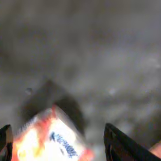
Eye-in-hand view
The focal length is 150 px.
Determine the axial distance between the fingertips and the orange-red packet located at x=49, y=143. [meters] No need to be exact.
0.01 m.

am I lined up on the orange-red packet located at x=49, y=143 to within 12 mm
No.

